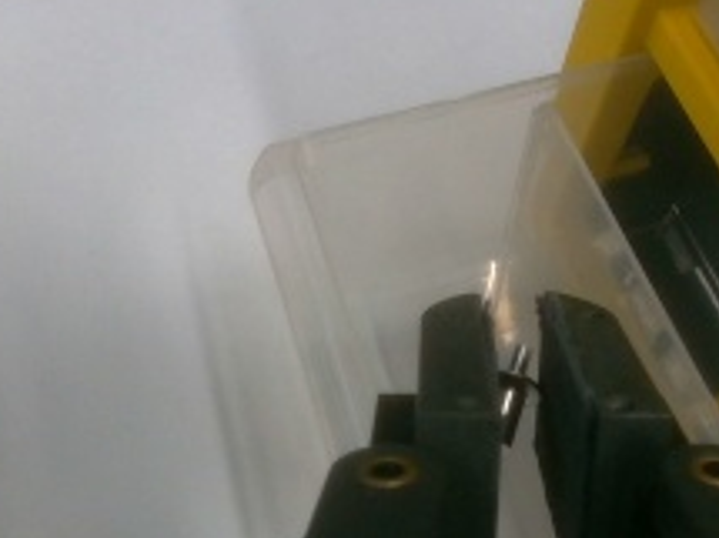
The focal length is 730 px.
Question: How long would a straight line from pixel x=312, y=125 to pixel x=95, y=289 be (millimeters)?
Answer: Roughly 109 mm in a straight line.

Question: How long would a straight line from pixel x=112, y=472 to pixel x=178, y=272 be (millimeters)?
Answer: Roughly 76 mm in a straight line.

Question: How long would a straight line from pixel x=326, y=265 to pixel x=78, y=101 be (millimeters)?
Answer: Roughly 204 mm in a straight line.

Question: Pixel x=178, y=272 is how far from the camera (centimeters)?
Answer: Looks like 28.1 cm.

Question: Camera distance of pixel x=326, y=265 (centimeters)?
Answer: Approximately 16.4 cm.

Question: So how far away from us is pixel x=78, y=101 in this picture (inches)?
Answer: 12.7 in, roughly.

